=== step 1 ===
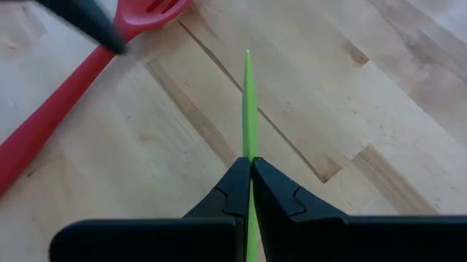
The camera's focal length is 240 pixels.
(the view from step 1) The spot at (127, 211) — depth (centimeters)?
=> About 16.8 centimeters.
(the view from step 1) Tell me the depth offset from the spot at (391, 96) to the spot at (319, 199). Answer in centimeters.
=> Something like -10.0 centimeters.
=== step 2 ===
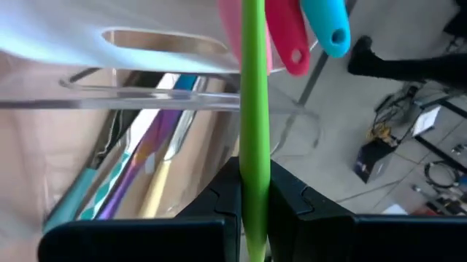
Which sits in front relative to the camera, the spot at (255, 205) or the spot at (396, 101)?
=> It's the spot at (255, 205).
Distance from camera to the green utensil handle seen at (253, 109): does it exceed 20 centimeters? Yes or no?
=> no
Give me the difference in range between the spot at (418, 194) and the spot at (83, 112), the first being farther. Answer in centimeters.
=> 478.2 centimeters.
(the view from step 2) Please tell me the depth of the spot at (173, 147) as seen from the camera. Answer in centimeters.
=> Depth: 23.1 centimeters.
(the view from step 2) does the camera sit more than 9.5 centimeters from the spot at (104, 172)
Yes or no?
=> yes
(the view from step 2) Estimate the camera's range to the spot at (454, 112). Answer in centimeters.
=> Depth: 267.5 centimeters.
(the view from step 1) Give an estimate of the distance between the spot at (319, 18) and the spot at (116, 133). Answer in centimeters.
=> Estimated: 17.8 centimeters.
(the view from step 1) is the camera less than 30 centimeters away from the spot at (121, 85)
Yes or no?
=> yes
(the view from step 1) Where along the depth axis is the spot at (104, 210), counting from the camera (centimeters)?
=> Approximately 16.9 centimeters.
